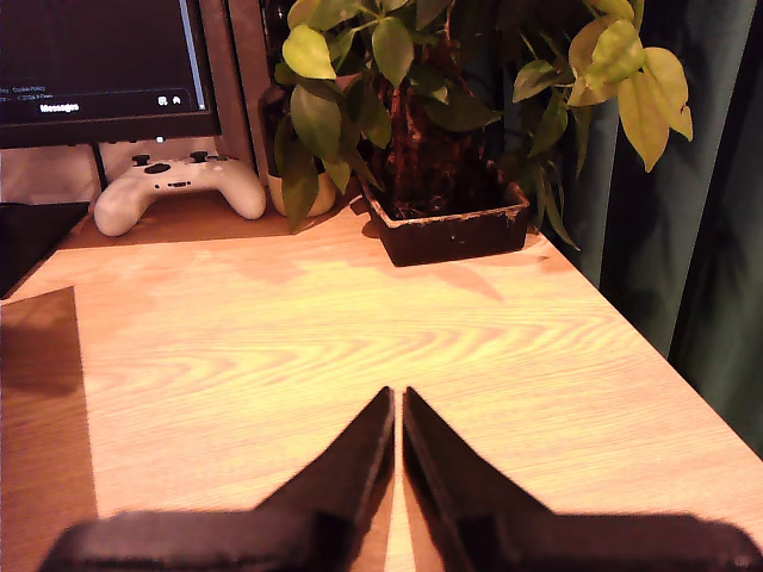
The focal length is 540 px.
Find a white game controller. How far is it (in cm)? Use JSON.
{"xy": [149, 181], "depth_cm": 53.7}
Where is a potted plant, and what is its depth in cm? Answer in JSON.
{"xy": [385, 107], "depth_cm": 43.8}
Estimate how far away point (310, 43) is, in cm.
38.6
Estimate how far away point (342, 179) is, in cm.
51.9
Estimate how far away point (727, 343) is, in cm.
66.2
